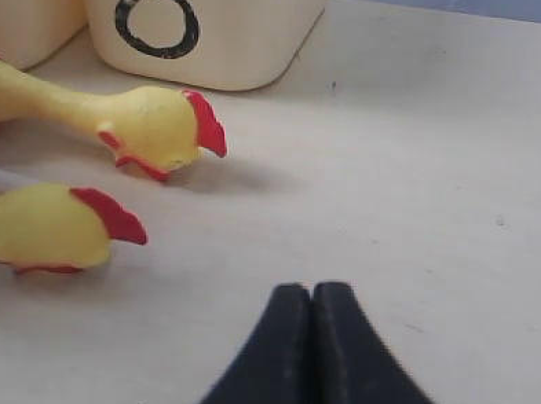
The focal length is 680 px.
Operator: What is the lateral distance, with direction, from the gripper tips to the chicken near <36, 227> in cm?
Robot: Left 12.5 cm
Operator: Range to the chicken near <36, 227> in cm?
Robot: 31.6 cm
